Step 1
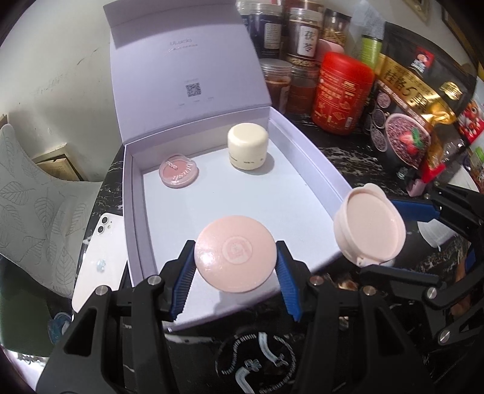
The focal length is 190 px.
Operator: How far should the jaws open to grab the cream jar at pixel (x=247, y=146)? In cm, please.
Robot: 5.1 centimetres
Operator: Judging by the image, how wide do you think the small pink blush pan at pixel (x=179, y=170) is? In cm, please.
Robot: 5.2 centimetres
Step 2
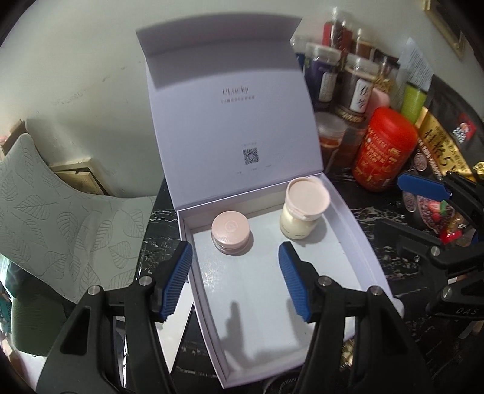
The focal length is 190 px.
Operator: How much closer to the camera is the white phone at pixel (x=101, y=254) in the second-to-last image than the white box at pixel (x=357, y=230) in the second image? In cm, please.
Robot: 3.6 centimetres
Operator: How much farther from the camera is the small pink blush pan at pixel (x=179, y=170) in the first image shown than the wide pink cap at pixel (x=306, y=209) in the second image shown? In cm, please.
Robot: 3.2 centimetres
